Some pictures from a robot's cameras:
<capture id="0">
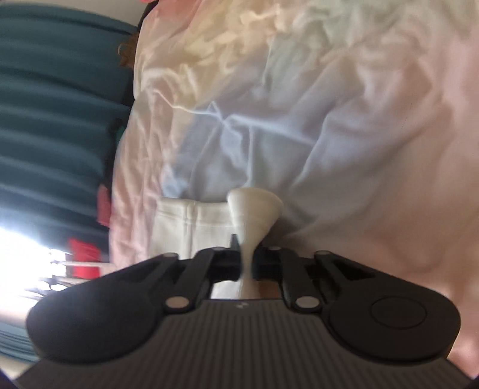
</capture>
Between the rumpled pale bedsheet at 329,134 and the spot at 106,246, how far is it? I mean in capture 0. 1.616 m.
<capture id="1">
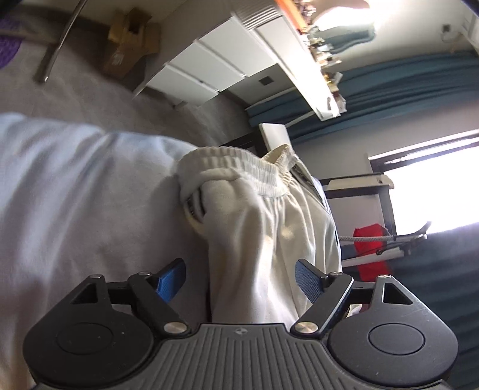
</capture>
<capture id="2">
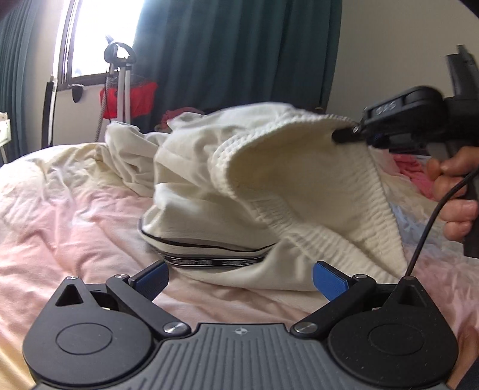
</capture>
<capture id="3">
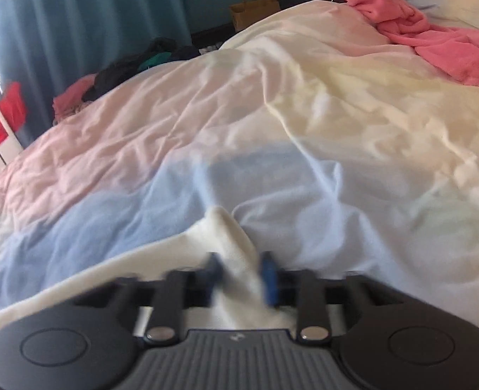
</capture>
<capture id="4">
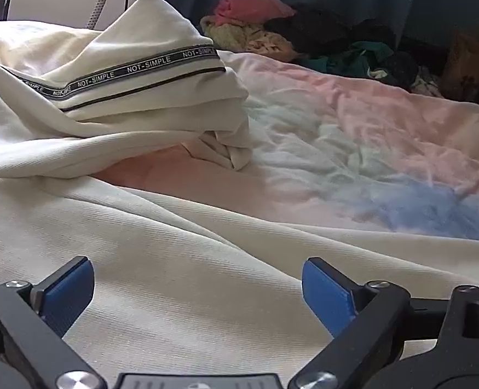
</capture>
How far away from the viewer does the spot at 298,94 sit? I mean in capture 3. 0.309 m.
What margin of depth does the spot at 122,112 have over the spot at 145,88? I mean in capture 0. 0.870 m.
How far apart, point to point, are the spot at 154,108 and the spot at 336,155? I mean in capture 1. 1.392 m.
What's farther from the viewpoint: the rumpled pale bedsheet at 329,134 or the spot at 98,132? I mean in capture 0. The spot at 98,132.
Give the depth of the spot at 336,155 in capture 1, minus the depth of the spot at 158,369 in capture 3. 1.622 m.
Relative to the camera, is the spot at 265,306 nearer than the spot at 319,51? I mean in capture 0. Yes.
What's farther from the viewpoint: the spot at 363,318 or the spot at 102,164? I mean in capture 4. The spot at 102,164.
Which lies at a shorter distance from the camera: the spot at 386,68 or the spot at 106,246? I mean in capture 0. The spot at 386,68.
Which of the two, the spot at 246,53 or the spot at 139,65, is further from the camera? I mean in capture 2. The spot at 246,53.
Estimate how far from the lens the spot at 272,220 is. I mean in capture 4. 0.357 m.
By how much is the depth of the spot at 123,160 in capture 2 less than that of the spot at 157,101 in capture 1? 0.644 m.
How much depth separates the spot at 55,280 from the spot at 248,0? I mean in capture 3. 0.911 m.
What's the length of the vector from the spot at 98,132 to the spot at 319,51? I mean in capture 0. 1.604 m.
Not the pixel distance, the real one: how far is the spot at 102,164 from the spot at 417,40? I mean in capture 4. 1.829 m.
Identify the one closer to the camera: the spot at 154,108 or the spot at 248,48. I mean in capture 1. The spot at 248,48.
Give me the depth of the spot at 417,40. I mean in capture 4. 1.695 m.
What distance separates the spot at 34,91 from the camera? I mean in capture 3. 1.003 m.
